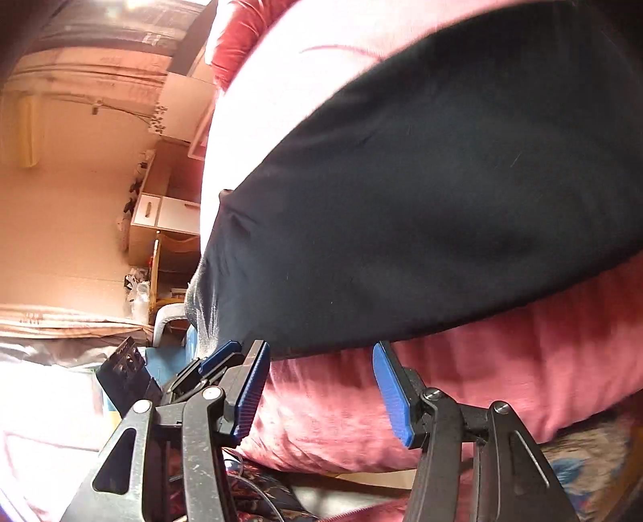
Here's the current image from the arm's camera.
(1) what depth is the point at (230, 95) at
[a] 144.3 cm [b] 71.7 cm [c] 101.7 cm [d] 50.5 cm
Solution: b
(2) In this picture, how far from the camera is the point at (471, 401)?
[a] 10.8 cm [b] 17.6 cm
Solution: a
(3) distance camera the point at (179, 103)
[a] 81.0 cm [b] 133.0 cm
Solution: b
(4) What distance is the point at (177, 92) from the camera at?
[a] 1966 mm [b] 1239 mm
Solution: b
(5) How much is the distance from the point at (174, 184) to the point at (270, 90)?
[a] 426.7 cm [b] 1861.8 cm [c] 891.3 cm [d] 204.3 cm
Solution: d
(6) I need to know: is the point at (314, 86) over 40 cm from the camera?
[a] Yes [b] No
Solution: b
